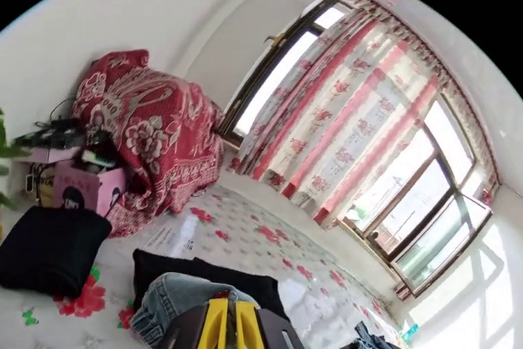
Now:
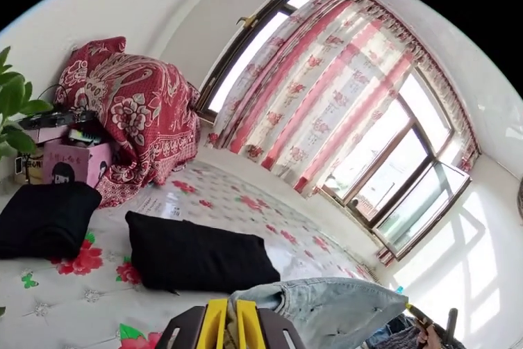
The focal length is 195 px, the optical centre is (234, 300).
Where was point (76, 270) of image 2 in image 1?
[77, 311]
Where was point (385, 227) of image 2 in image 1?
[404, 262]
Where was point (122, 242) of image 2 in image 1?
[127, 283]
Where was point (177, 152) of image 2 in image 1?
[197, 177]
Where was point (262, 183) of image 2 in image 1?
[283, 212]
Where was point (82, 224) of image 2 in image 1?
[88, 258]
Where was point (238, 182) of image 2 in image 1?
[258, 210]
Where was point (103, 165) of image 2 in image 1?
[115, 191]
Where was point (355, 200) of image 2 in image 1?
[375, 233]
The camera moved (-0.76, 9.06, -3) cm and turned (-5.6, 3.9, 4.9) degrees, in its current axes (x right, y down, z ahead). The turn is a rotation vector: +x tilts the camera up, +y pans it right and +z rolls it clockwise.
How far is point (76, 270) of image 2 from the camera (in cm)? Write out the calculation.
Match in image 1: (77, 311)
Lens distortion: too large to triangulate
Estimated depth ≈ 36.1 cm
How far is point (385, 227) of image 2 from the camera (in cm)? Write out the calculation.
Match in image 1: (404, 262)
Lens distortion: too large to triangulate
Estimated depth ≈ 195.2 cm
